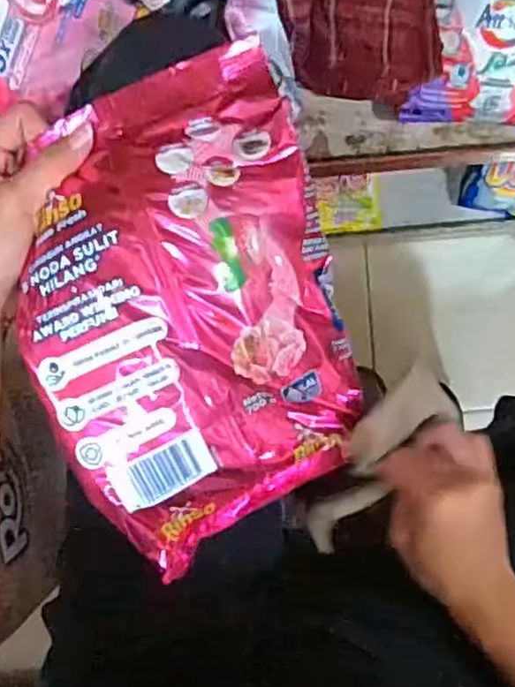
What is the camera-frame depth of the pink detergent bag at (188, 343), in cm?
39.8
